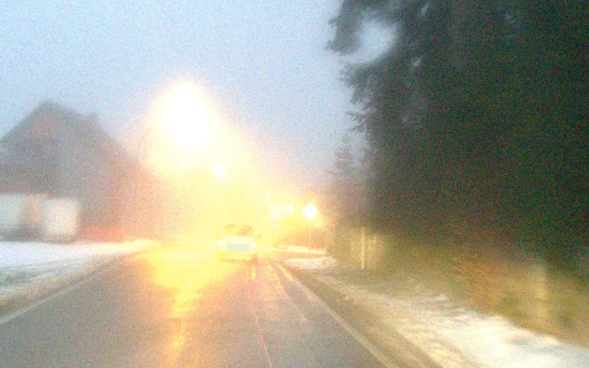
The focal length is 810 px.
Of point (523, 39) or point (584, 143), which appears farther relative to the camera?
point (523, 39)

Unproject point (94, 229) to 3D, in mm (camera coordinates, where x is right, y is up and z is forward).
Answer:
(-11750, -2536, 47188)

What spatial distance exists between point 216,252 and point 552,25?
22.7 meters

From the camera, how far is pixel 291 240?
105 ft

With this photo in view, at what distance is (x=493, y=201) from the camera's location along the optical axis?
37.1 feet

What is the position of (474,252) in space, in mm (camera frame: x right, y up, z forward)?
(2533, -918, 11486)

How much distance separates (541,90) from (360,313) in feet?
16.1

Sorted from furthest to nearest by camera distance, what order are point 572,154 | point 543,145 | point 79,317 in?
1. point 79,317
2. point 543,145
3. point 572,154

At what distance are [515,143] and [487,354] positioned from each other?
99.6 inches

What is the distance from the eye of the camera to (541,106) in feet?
29.5

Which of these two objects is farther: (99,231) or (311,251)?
(99,231)

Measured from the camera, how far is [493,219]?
36.9 ft

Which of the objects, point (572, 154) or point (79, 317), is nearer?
point (572, 154)

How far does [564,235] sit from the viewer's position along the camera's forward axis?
8.59 metres

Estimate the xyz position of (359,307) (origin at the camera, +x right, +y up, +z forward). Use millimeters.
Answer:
(1073, -1958, 13420)

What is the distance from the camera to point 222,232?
30357 millimetres

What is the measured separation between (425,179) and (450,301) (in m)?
2.64

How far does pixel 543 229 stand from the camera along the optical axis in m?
9.15

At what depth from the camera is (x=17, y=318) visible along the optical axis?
10.9m

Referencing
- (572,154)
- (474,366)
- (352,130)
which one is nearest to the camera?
(474,366)

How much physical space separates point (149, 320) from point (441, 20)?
11577mm

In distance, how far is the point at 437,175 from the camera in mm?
14423

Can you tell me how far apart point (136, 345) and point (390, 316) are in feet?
14.4
